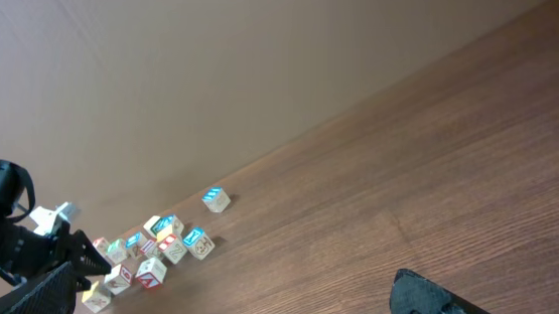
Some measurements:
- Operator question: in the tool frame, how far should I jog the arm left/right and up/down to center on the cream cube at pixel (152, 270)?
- To center the cream cube at pixel (152, 270) on the tool axis, the gripper moves 11.8 cm to the left and 26.1 cm down.
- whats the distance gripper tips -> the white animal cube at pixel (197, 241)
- That's about 37.5 cm.
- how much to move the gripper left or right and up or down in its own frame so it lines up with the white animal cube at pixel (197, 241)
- Go 5.2 cm to the left and 21.7 cm down.
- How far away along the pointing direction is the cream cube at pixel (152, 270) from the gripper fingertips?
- Estimated 29.0 cm.
